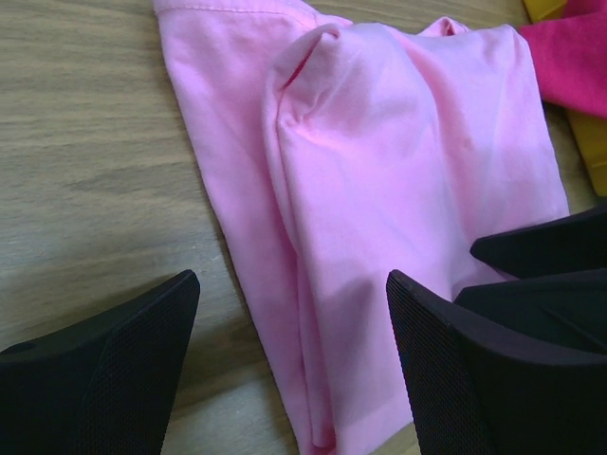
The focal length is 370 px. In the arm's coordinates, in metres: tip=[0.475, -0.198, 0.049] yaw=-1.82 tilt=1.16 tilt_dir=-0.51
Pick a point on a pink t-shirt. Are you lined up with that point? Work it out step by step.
Pink t-shirt: at (363, 149)
Where the gripper would land if it went straight down: (271, 281)
Gap right in the image ≈ 0.033 m
Gap up in the image ≈ 0.060 m
Image right, in the arm's axes = (cos(yaw), sin(yaw)) = (cos(-1.82), sin(-1.82)) = (-0.247, -0.969)
Image up, in the arm's axes = (-sin(yaw), cos(yaw)) = (0.969, -0.247)
Move = gap right * image right + gap up * image up = 0.033 * (-0.247, -0.969) + 0.060 * (0.969, -0.247) = (0.050, -0.047) m
New position = tip + move = (0.475, -0.198) + (0.050, -0.047) = (0.525, -0.245) m
Distance to move = sqrt(0.050^2 + (-0.047)^2) = 0.069 m
Lined up (within 0.02 m)? 0.069 >= 0.02, so no
